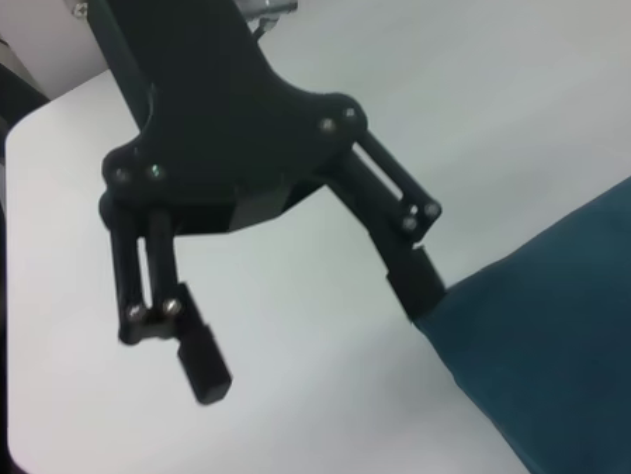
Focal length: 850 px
Is the distance from the camera to pixel column 569, row 99 greater than the distance to pixel column 23, row 314? (yes/no)
=> No
Which one's further back, pixel column 558, row 78 or pixel column 343, row 59? Reply in plain English.
=> When pixel column 558, row 78 and pixel column 343, row 59 are compared by camera distance, the farther is pixel column 343, row 59.
Does pixel column 441, row 3 or pixel column 564, row 189 sit farther from the camera? Reply in plain English.
=> Of pixel column 441, row 3 and pixel column 564, row 189, the one farther from the camera is pixel column 441, row 3.
I need to know if pixel column 94, row 395 is closer than 800 mm to the camera. (yes/no)
=> Yes
How far is it from pixel column 564, row 189 over to pixel column 558, row 78 in millimetres? Reply in plain English.
=> The Euclidean distance from pixel column 564, row 189 to pixel column 558, row 78 measures 92 mm.
